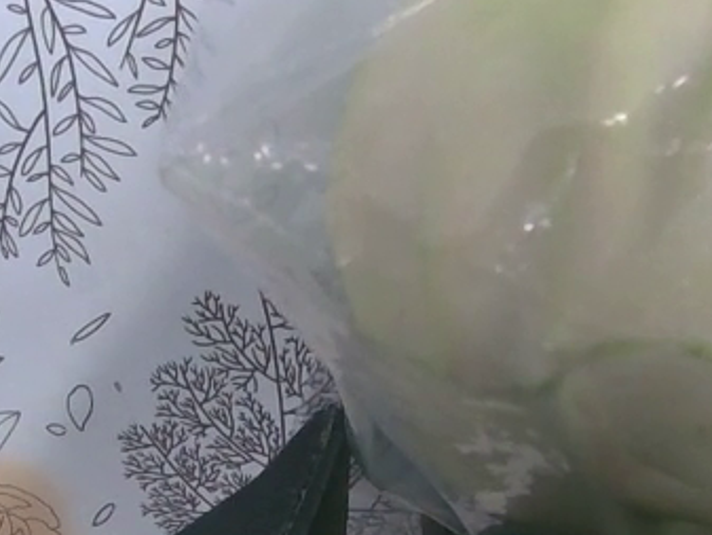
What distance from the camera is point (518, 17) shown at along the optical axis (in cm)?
8.2

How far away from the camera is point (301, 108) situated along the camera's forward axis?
0.433ft

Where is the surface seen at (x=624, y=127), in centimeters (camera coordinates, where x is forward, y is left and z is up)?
(7.7, -2.5, 1.3)

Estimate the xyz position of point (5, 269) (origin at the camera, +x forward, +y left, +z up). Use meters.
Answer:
(0.141, 0.059, -0.001)

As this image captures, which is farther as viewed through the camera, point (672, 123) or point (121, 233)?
point (121, 233)

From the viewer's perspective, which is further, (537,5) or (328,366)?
(328,366)

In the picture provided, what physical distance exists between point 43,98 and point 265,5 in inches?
1.50

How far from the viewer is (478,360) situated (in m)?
0.083

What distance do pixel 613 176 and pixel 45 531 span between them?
4.99 inches

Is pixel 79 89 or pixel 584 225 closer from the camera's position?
pixel 584 225

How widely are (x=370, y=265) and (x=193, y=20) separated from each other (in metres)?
0.065

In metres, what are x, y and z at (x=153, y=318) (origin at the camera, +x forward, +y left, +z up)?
(0.144, 0.035, -0.009)

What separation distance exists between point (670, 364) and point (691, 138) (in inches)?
0.82

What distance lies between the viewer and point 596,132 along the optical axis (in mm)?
78

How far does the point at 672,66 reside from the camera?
7.6 centimetres

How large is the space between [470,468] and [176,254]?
2.71 inches

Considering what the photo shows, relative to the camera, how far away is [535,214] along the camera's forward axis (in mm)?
79

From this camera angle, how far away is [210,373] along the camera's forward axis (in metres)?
0.147

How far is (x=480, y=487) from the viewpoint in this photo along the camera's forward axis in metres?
0.095

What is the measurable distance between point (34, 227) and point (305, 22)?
0.056m

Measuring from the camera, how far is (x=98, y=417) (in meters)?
0.148
